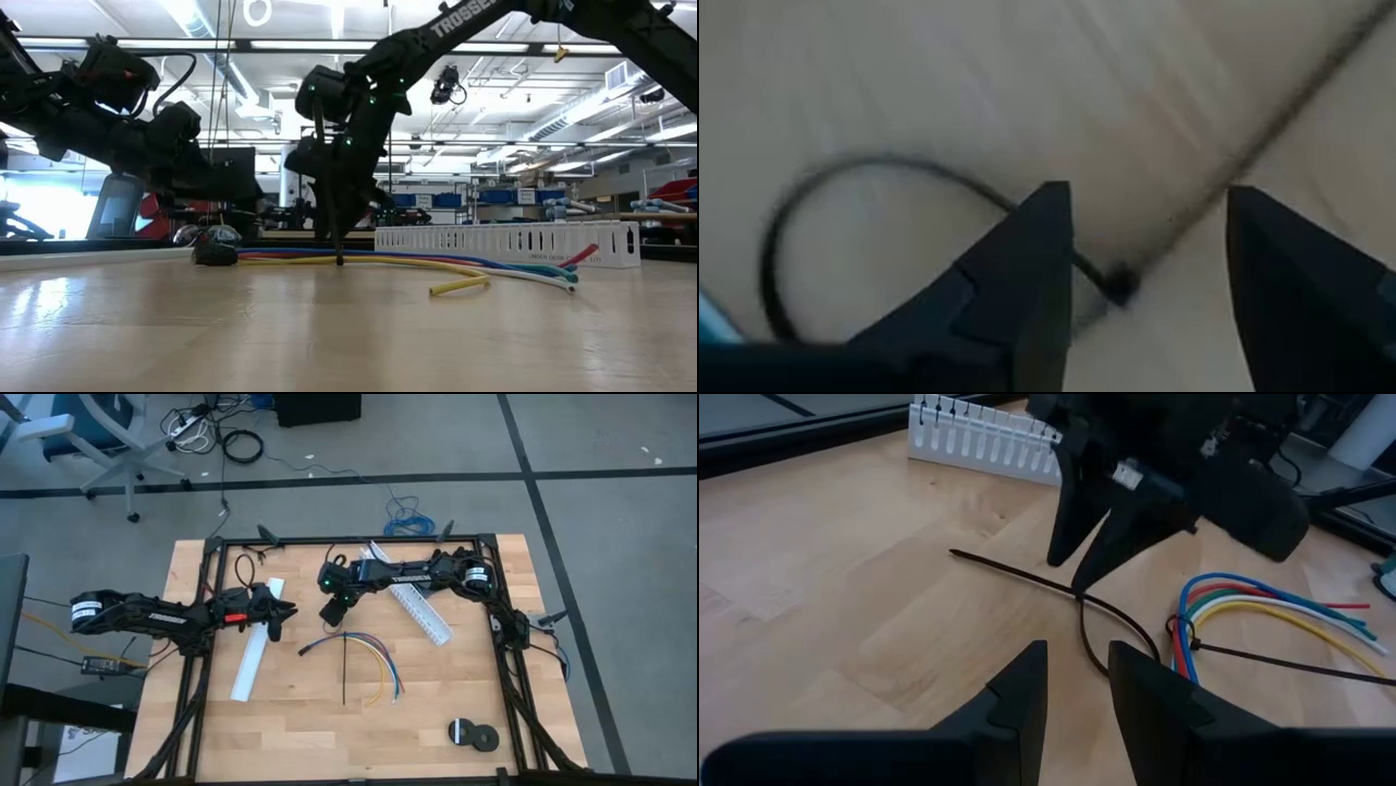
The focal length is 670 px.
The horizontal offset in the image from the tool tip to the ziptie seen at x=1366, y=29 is 46 millimeters right.
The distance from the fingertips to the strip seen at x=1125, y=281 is 33 millimeters.
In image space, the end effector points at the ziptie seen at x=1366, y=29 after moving up.
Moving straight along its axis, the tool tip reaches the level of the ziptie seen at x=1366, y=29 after 29 millimeters.
